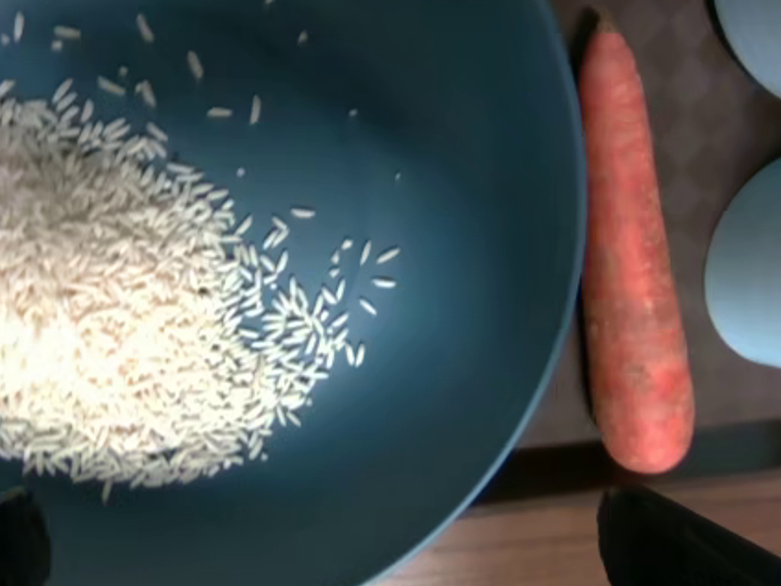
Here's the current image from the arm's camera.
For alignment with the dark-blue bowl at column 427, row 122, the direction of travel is right.
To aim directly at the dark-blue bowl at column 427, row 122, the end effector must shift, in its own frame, up.
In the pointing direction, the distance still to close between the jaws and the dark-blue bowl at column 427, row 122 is 9.0 centimetres.
